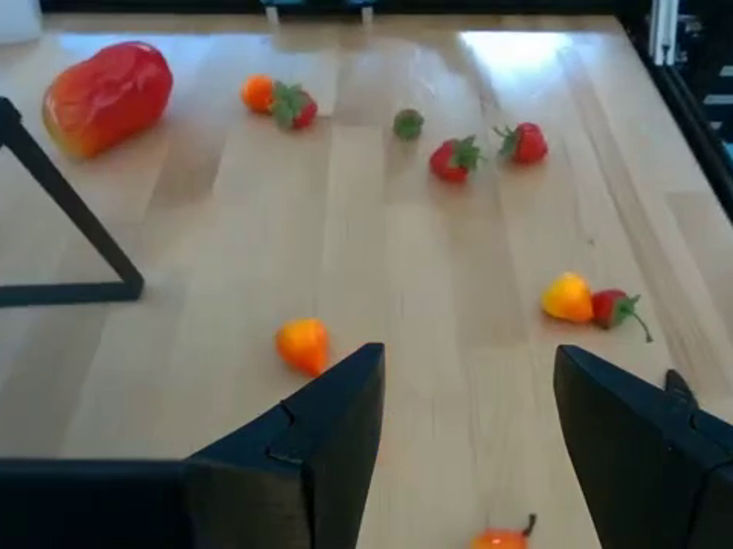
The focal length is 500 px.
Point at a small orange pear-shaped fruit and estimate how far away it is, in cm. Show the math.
Pixel: (565, 304)
Endpoints: (568, 273), (568, 321)
Size in pixels = 321 - 273 = 48 px
Real size ≈ 3.1 cm
Distance = focal length * real size / size in pixels = 500 * 3.1 / 48 = 32.3 cm
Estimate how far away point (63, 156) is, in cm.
41.9
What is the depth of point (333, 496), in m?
0.068
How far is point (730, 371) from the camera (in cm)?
32.2
